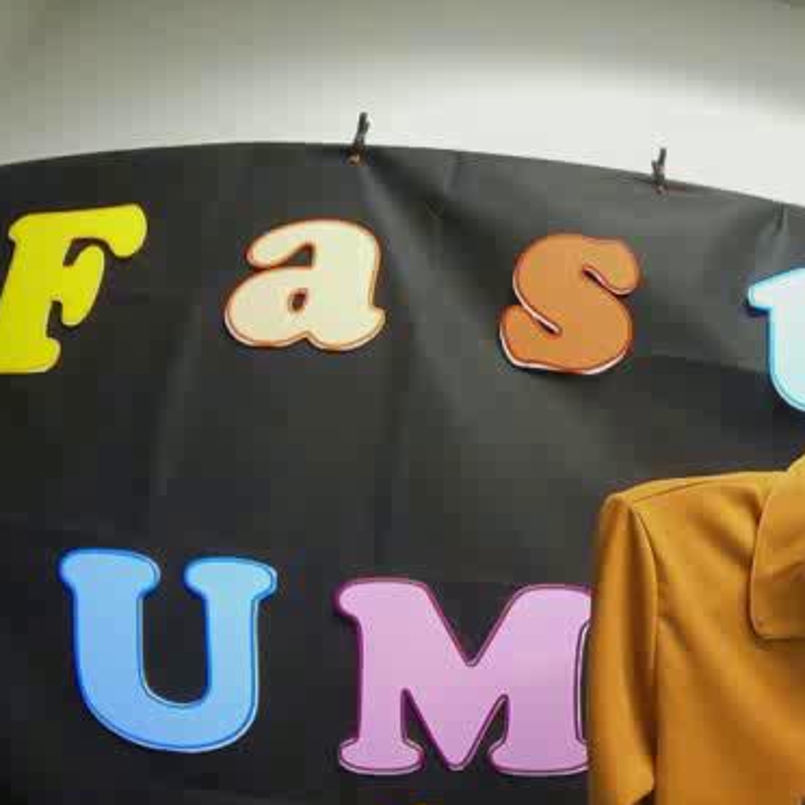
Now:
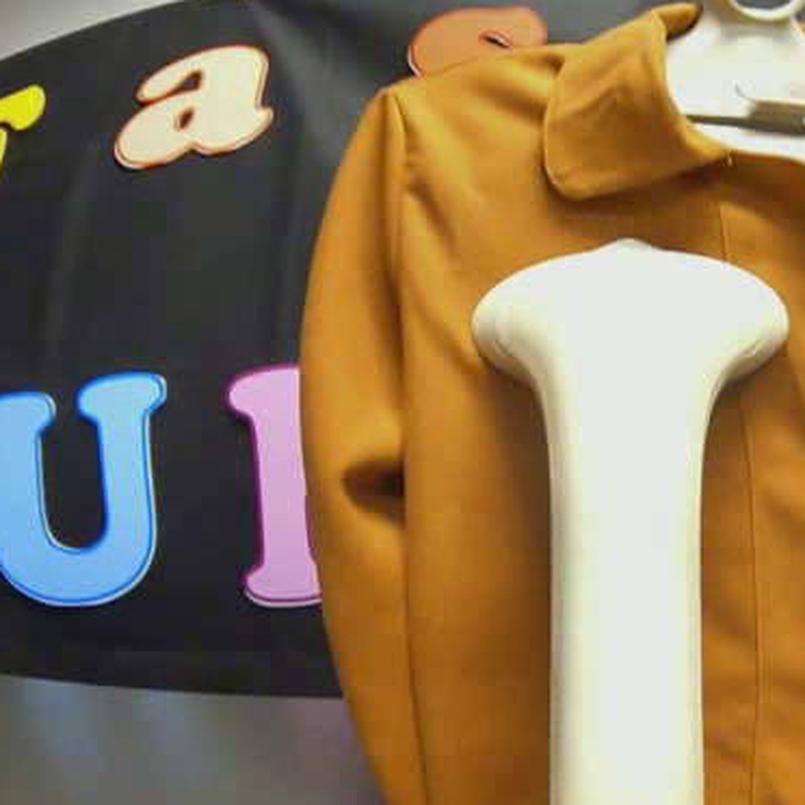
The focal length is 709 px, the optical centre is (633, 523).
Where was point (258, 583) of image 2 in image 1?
[352, 754]
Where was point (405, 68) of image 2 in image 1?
[508, 291]
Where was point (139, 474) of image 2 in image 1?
[245, 651]
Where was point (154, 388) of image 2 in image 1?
[265, 578]
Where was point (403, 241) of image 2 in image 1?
[660, 656]
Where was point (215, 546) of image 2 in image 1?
[310, 716]
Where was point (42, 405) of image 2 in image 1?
[145, 569]
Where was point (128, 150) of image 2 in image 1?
[239, 321]
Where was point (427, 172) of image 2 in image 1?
[675, 603]
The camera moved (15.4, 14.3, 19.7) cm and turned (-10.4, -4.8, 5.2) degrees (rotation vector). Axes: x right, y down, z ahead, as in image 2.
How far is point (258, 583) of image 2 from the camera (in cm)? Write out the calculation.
In image 1: (352, 754)
Lens distortion: too large to triangulate
Estimated depth ≈ 73.7 cm
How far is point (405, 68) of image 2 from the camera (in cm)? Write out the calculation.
In image 1: (508, 291)
Lens distortion: too large to triangulate
Estimated depth ≈ 71.8 cm
